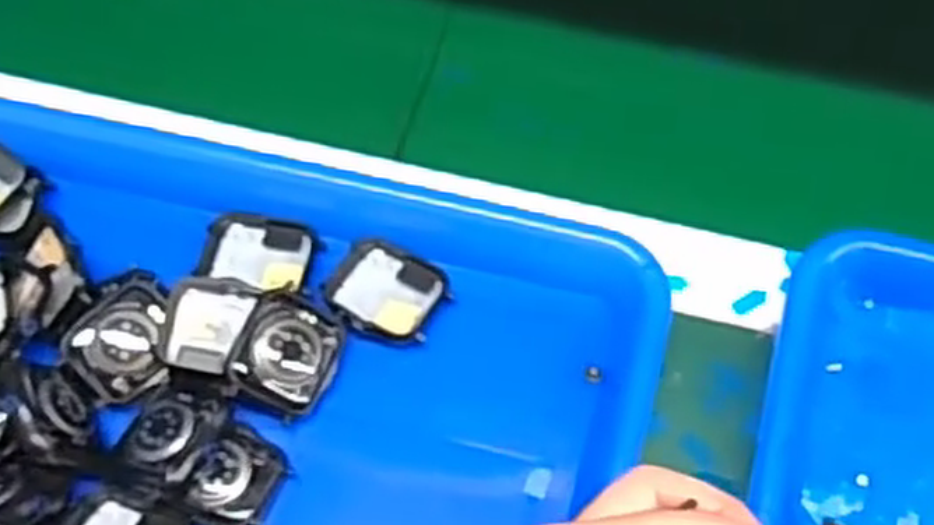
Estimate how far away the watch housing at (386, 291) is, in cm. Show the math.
Opposite edges: (337, 269), (431, 316)
Physical size ≈ 4.2 cm
Apparent size = √((431 - 337)² + (316 - 269)²) = 105 px
Focal length ≈ 1080 px
Depth = focal length × physical size / apparent size = 1080 × 4.2 / 105 = 43.2 cm
